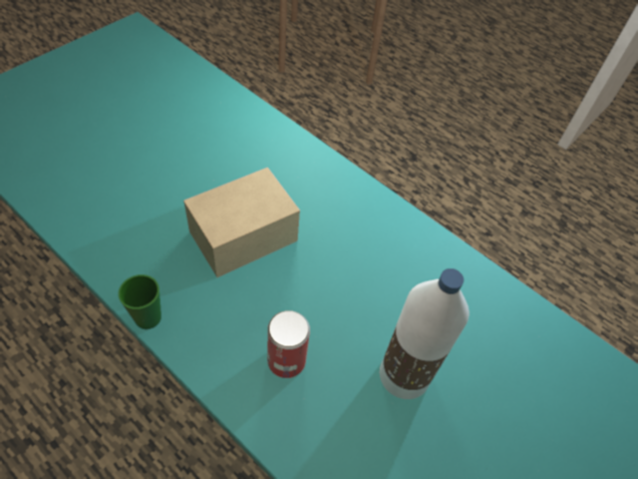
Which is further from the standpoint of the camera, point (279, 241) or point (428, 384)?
point (279, 241)

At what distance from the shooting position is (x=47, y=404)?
1538 millimetres

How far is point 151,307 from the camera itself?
3.047 feet

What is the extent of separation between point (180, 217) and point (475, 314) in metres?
0.603

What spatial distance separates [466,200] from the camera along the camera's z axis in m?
2.088

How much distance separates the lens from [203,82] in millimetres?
1388

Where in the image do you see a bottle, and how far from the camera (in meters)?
[424, 334], 0.772 meters

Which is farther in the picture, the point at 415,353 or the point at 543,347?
the point at 543,347

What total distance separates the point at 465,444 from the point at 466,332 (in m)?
0.203

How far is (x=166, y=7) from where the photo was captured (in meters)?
2.659

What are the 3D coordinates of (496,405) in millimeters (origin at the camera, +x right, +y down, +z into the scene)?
(300, 280, 957)

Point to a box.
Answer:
[242, 221]

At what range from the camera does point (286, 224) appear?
1058mm

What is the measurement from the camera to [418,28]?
271.1cm

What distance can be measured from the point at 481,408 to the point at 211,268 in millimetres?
541

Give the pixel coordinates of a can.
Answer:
(287,343)

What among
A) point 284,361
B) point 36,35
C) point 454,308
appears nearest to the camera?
point 454,308

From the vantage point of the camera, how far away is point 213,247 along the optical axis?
0.986 metres

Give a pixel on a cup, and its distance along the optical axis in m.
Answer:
(139, 296), 0.985 m

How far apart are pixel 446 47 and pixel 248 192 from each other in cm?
190.7

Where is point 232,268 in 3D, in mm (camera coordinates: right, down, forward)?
(-162, 55, 1070)
